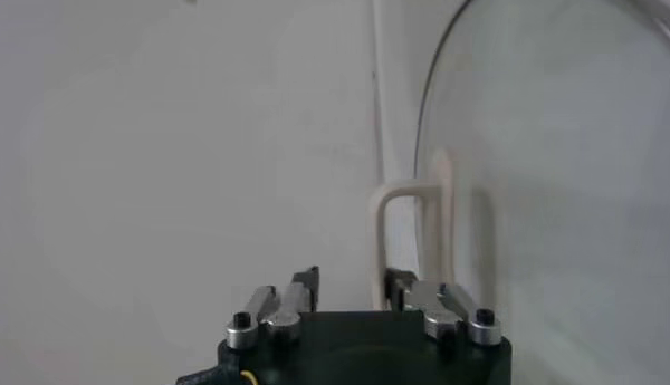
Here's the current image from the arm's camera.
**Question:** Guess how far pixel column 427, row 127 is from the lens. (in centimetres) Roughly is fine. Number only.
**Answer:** 32

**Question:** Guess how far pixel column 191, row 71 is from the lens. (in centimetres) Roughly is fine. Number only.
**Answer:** 54

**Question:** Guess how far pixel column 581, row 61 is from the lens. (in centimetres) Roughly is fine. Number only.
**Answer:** 14

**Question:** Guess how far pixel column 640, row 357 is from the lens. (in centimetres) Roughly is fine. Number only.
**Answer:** 13

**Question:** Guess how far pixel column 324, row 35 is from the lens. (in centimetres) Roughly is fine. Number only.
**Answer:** 54

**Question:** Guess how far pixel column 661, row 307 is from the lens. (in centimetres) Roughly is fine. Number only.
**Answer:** 12

